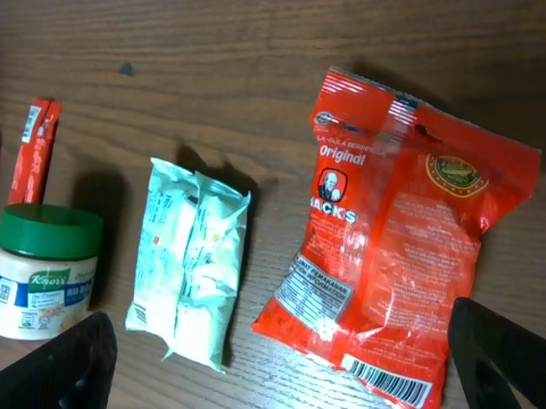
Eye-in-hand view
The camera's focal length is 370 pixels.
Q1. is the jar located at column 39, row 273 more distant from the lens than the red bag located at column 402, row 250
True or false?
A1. True

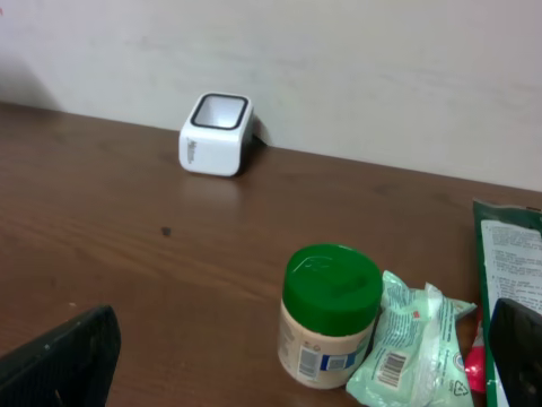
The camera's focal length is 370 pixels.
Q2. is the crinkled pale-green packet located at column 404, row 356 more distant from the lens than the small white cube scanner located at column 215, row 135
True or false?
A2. False

